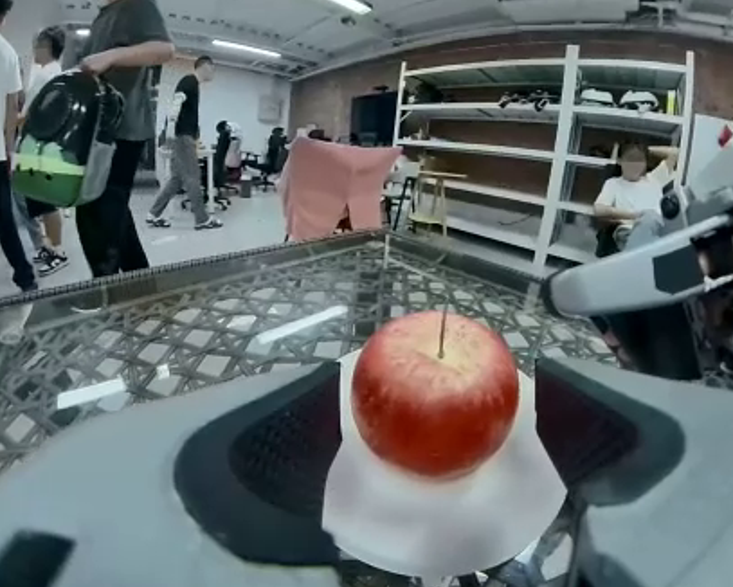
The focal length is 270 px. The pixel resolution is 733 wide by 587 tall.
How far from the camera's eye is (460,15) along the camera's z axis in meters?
2.23

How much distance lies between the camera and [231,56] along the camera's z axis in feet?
14.07

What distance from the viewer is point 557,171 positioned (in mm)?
1736

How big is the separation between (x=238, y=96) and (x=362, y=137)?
3.60 meters

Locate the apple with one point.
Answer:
(438, 395)

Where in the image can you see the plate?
(429, 521)

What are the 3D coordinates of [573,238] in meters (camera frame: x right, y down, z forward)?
(2.050, -0.480, 2.164)

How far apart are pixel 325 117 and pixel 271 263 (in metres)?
5.72

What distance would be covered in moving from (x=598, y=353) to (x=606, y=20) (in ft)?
11.20

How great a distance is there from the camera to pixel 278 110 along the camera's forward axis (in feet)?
18.64

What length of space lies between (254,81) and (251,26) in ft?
5.99

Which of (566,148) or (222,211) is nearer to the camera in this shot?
(566,148)

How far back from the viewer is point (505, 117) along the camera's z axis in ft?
7.49

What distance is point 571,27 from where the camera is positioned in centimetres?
137.8

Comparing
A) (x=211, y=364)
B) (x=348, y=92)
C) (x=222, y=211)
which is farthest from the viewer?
(x=348, y=92)

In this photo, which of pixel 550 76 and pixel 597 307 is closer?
pixel 597 307

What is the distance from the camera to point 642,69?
2.975ft

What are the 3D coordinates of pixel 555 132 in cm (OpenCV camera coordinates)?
(193.2, -166.0, 204.1)

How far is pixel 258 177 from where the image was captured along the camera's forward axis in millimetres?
5289
